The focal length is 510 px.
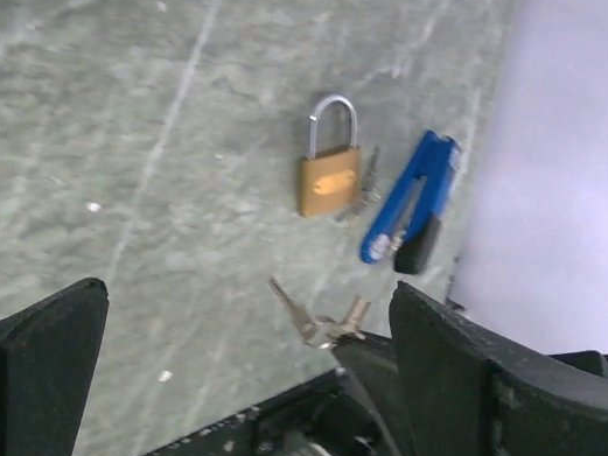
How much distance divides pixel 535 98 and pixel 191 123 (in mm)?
471

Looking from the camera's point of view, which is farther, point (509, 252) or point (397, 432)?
point (509, 252)

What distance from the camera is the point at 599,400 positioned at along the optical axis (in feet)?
0.229

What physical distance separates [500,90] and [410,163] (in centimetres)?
21.9

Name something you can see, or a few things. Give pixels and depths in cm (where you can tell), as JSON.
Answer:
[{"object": "held keys", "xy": [312, 318]}, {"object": "brass padlock", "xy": [327, 175], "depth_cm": 43.2}]

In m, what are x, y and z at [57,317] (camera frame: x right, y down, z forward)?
(-0.056, 0.020, 0.110)

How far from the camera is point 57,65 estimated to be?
0.271m

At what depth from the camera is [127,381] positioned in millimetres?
375

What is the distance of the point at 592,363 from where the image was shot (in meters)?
0.239

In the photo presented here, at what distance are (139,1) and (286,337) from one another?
0.323 metres

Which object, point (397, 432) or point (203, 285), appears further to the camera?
point (203, 285)

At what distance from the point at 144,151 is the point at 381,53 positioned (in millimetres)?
238

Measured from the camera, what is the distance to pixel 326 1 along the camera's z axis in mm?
390

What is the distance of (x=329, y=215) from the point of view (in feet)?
1.559

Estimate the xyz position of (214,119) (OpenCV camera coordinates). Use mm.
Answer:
(-64, -77, 353)

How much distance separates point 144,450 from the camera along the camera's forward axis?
410 mm

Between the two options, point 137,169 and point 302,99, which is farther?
point 302,99

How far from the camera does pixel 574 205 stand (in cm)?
62.2
